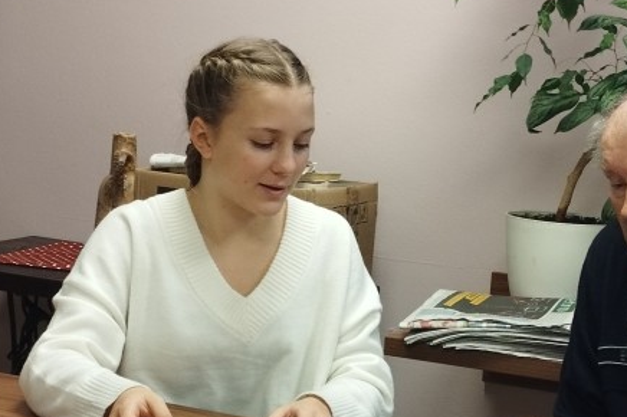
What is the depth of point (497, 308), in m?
3.018
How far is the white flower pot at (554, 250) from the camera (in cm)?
318.8
